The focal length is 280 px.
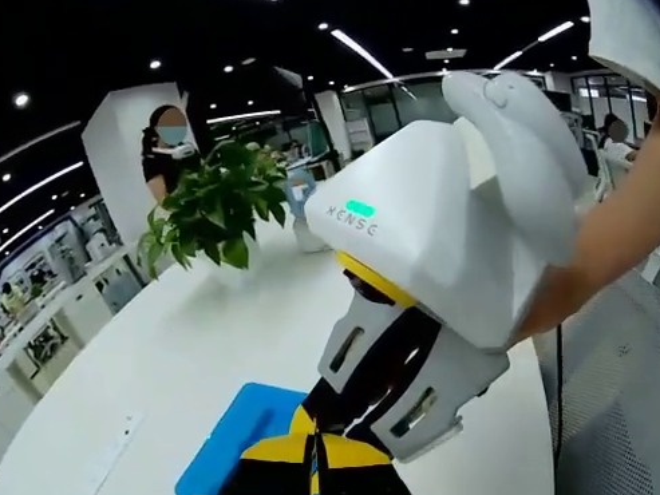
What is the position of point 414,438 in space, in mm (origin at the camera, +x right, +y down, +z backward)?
(38, 81, -98)

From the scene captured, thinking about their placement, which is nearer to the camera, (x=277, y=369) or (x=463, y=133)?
(x=463, y=133)

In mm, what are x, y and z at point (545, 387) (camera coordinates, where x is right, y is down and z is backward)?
(263, 151, -233)

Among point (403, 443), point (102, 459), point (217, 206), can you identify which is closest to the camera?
point (403, 443)

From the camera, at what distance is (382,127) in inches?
212.21

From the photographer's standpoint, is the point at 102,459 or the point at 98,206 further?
the point at 98,206

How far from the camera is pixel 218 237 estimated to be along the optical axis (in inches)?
22.62

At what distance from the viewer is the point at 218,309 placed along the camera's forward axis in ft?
1.977

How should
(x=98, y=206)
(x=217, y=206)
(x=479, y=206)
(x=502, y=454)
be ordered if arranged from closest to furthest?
1. (x=479, y=206)
2. (x=502, y=454)
3. (x=217, y=206)
4. (x=98, y=206)

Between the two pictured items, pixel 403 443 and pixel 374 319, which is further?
pixel 374 319

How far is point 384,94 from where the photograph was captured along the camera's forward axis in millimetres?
5091

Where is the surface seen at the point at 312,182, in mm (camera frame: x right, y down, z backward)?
(-43, -168, -716)

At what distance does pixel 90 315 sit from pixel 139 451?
225.1cm

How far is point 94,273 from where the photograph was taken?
198.9 cm

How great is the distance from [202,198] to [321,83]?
5539 millimetres

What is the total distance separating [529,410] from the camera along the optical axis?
0.696 ft

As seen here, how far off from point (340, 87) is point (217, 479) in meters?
6.006

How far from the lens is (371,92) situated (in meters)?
5.097

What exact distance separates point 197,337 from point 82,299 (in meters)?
2.128

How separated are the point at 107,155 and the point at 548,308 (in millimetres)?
3428

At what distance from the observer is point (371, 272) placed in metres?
0.070

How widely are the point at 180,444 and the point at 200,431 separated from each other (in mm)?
39

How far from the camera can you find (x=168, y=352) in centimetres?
49.6
